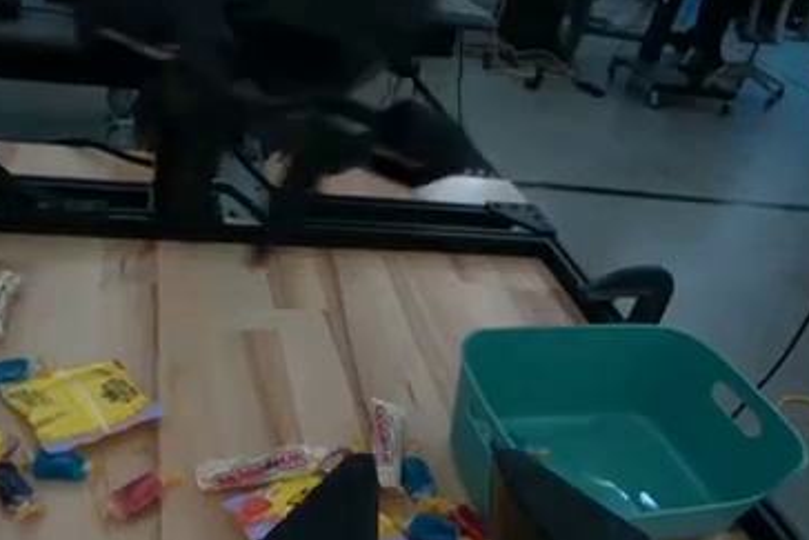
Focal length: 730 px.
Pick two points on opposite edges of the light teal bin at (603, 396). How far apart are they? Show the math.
Real size ≈ 21.8 cm
Edges: (457, 404), (804, 454)
Apparent size = √((804 - 457)² + (454 - 404)²) = 351 px
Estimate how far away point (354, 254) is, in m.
0.689
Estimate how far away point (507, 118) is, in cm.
369.4
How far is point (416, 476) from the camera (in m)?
0.466
